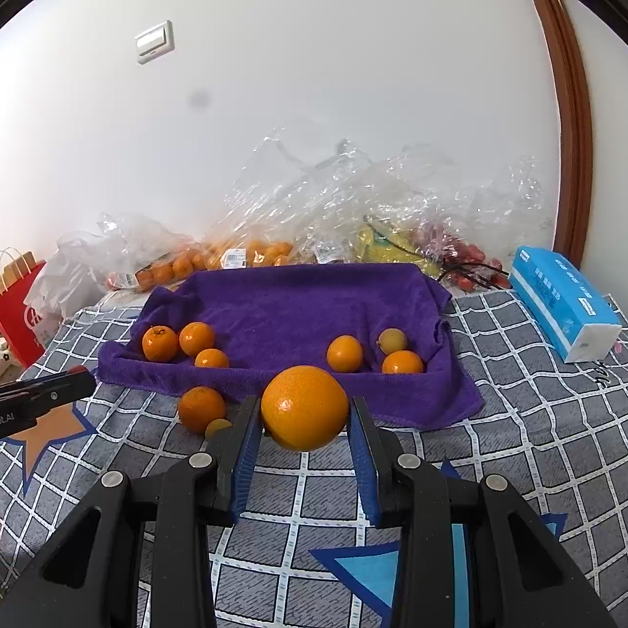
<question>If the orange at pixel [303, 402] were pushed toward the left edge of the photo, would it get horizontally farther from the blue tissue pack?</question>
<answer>Yes.</answer>
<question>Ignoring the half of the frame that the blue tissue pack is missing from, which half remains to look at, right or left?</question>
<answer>Right.</answer>
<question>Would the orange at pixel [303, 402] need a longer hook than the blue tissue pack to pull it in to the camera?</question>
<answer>No.</answer>
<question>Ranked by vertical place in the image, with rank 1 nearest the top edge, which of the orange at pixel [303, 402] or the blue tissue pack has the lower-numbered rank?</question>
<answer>The blue tissue pack.</answer>
